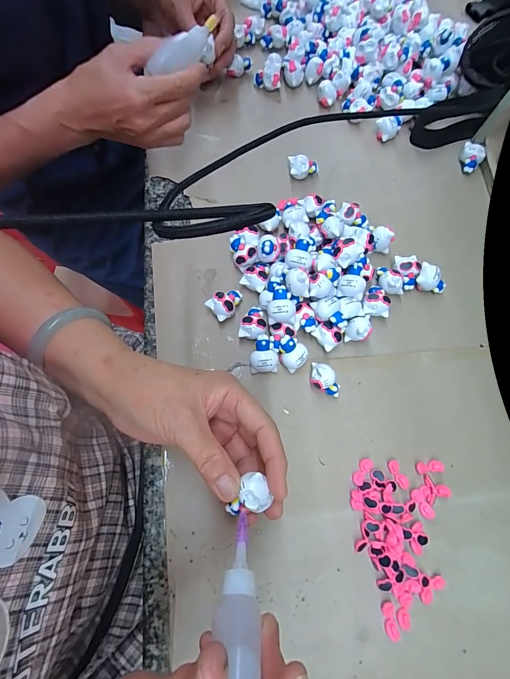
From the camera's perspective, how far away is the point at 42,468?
179 mm

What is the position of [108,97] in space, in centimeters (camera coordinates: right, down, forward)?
(-12.9, -21.4, 28.5)

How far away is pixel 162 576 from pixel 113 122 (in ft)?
1.308

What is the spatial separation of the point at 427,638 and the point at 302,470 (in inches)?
6.03

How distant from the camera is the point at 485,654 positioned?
0.826 feet

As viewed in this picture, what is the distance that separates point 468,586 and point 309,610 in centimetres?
13.1

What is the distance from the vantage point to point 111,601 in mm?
277

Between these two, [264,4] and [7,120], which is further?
[264,4]

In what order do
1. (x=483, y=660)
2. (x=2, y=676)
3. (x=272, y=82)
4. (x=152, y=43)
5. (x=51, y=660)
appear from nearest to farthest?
(x=2, y=676) < (x=51, y=660) < (x=483, y=660) < (x=152, y=43) < (x=272, y=82)

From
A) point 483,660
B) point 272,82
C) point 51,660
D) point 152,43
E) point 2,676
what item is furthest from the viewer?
point 272,82

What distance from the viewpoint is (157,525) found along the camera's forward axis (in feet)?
0.873

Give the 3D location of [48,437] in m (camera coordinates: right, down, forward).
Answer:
(-0.119, 0.057, 0.187)

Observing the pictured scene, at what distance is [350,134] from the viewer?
39.8 centimetres

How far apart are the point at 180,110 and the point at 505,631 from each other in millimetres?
535

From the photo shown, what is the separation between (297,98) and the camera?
0.415 m

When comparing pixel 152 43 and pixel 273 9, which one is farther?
pixel 273 9

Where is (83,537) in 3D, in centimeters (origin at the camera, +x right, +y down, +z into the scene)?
(-10.8, 12.5, 20.3)

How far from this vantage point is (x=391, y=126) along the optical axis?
0.383 meters

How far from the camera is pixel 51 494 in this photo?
18.1cm

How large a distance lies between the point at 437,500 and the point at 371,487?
59 millimetres

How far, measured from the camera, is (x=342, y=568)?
0.262 m

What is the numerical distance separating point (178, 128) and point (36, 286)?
8.18 inches
